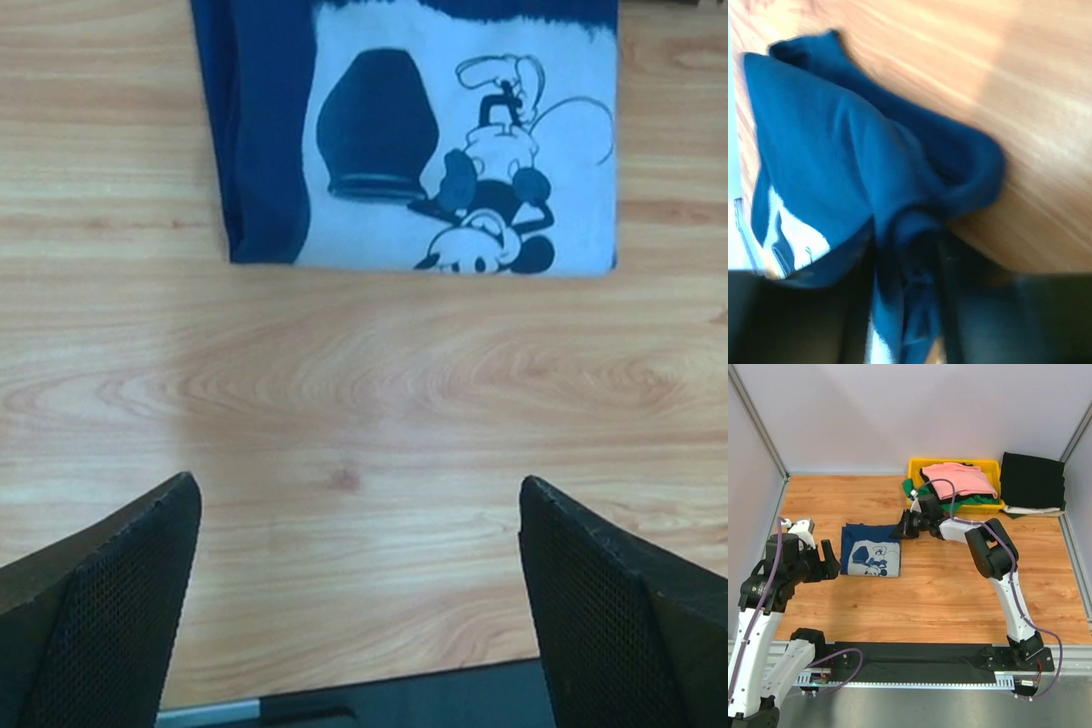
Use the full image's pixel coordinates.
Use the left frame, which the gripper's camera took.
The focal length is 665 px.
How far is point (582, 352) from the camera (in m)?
0.390
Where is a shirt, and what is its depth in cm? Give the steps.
Location: (418, 128)
Endpoints: (213, 134), (614, 134)
Size in the image = 614 - 213 = 401 px
Physical size: about 21.0 cm
Depth = focal length * physical size / size in the image = 665 * 21.0 / 401 = 34.8 cm
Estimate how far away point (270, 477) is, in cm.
35.0
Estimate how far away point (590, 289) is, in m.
0.387
